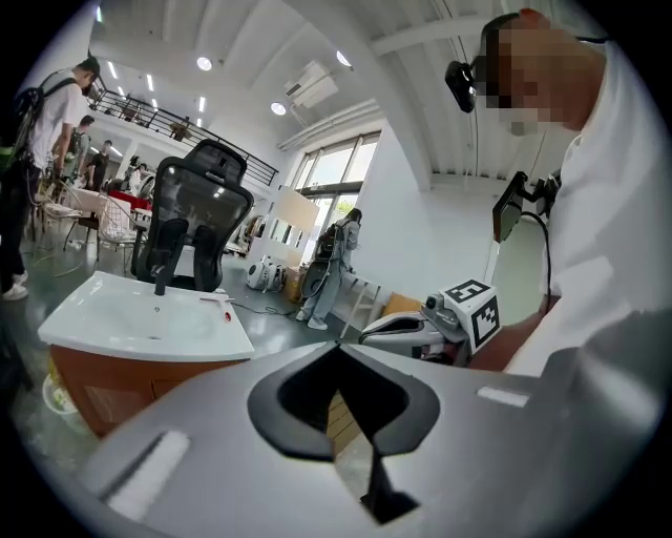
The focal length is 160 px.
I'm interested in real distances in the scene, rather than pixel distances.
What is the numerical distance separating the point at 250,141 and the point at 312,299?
627.3 cm

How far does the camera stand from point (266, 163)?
520.0cm

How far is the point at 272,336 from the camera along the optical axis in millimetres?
1349

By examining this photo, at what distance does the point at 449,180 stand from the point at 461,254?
1146 millimetres

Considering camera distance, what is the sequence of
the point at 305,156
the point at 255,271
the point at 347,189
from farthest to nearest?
the point at 305,156 → the point at 347,189 → the point at 255,271

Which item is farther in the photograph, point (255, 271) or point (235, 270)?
point (235, 270)

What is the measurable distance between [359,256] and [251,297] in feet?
5.895

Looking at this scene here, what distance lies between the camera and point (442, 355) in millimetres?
173

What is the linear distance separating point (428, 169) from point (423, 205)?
53.0 centimetres

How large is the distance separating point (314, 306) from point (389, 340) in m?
1.776

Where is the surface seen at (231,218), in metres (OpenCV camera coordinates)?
(-0.580, -0.283, 0.787)

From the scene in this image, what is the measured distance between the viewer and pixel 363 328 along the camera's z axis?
219.9cm

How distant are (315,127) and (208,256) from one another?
5.548 metres

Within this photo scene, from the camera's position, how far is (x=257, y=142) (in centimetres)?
465.3

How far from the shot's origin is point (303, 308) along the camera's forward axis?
1905 mm

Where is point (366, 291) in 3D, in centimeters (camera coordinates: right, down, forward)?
(44.5, 32.2, 211.8)

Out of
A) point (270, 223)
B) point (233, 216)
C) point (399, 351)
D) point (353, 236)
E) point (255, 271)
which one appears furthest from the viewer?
point (270, 223)

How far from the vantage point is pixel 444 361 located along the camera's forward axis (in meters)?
0.171

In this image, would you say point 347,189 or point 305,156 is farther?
point 305,156

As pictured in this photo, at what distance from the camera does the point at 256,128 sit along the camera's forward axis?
4.348 metres

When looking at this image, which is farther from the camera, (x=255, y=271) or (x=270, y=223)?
(x=270, y=223)

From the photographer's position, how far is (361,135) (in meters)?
3.719

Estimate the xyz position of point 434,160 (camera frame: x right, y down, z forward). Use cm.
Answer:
(140.8, -152.0, 176.8)
